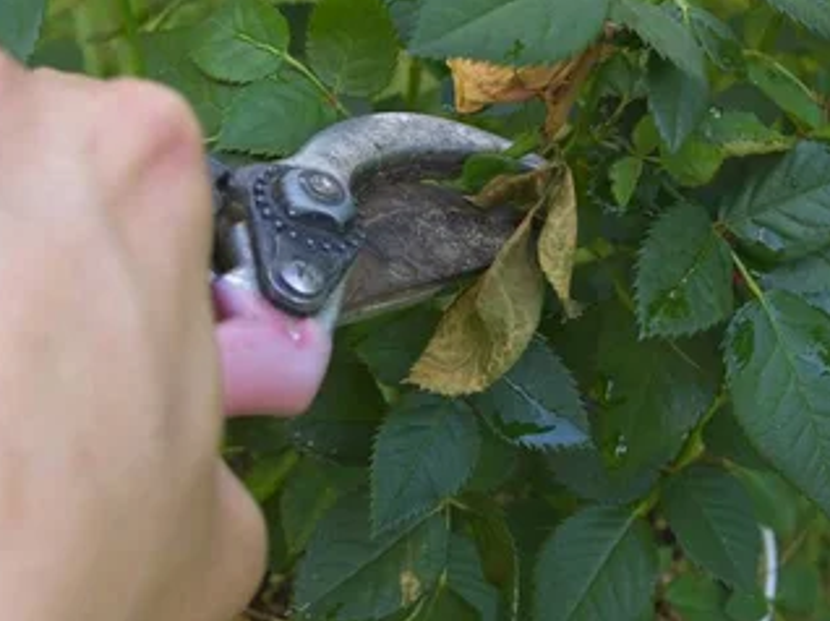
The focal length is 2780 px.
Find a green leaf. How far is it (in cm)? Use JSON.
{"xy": [799, 397], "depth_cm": 70.1}
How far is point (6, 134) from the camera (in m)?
0.531
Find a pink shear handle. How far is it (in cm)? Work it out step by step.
Position in the image: (267, 353)
Edge pixels: (220, 277), (301, 410)
Size in pixels = √((301 − 220)² + (410 − 277)²) = 156 px
Actual size ≈ 3.3 cm
Depth = focal length × actual size ÷ size in pixels = 2780 × 3.3 ÷ 156 = 58.8 cm
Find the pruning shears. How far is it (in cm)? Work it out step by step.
Position in the image: (340, 243)
Edge pixels: (223, 345), (478, 129)
Size in pixels = √((478 − 223)² + (345 − 129)²) = 334 px
Actual size ≈ 7.4 cm
Depth = focal length × actual size ÷ size in pixels = 2780 × 7.4 ÷ 334 = 61.6 cm
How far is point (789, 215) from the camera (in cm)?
71.3
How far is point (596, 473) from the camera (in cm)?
76.3
